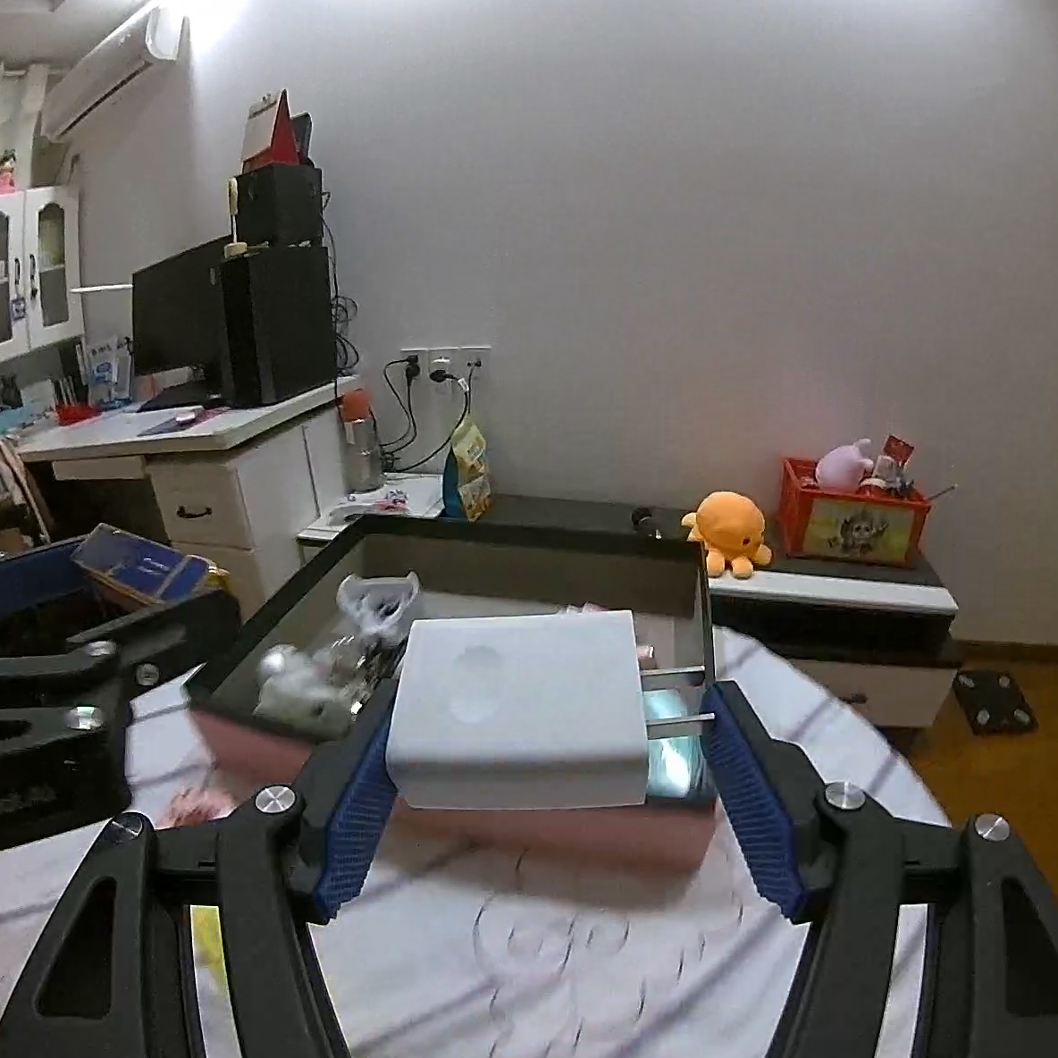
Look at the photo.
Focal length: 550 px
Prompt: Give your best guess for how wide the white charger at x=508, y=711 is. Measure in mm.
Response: 49 millimeters

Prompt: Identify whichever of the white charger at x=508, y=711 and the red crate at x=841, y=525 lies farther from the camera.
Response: the red crate

